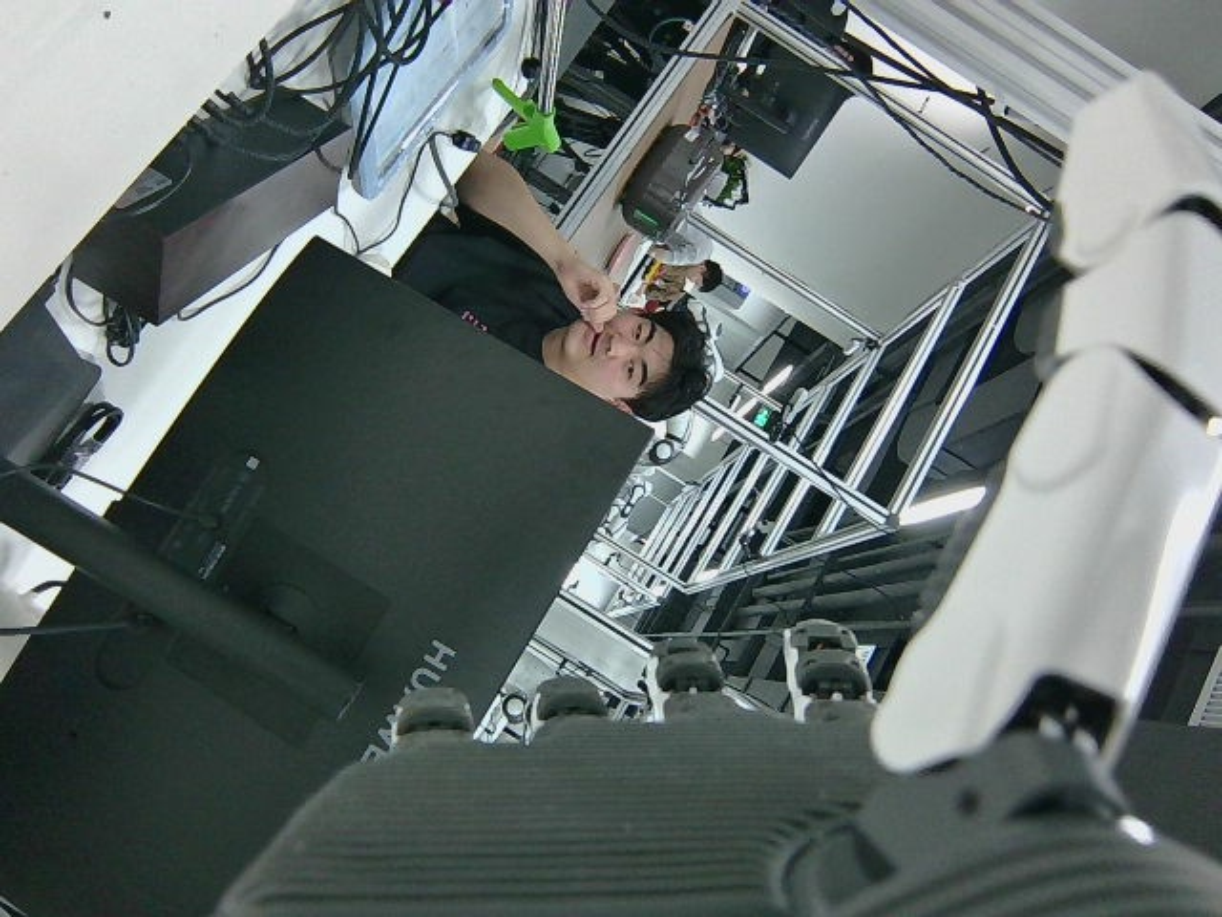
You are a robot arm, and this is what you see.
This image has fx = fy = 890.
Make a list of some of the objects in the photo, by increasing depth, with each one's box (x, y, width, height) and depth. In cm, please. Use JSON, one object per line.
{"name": "black box", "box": [73, 94, 278, 231], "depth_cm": 61.4}
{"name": "black computer monitor", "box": [0, 241, 649, 676], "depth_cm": 65.1}
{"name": "black cable", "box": [103, 296, 40, 71], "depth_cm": 69.0}

